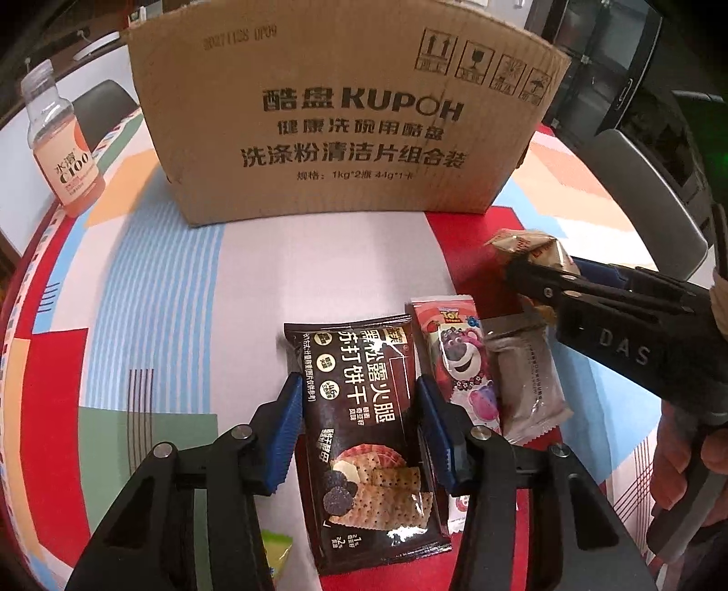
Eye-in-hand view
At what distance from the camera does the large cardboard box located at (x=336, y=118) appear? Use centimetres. About 12 cm from the camera.
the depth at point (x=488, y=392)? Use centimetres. Roughly 13 cm from the viewpoint.
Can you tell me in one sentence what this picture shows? Two black grippers reach over a colourful patterned table holding several snack packets, with a cardboard box and a bottle behind them.
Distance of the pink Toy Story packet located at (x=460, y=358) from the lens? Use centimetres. I'd estimate 13 cm.
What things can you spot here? Snack packets, cardboard box, bottle, grippers, table, chairs
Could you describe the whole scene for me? A table with a brightly coloured patchwork covering has a few wrapped snacks on it and a brown cardboard box standing at the back. A clear bottle with a pink label is on the left, and dark chairs are around the table. One black gripper is at the bottom of the view, and a hand holds another on the right.
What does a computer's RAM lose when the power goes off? The data stored in it
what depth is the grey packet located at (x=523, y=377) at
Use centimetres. Roughly 12 cm from the viewpoint.
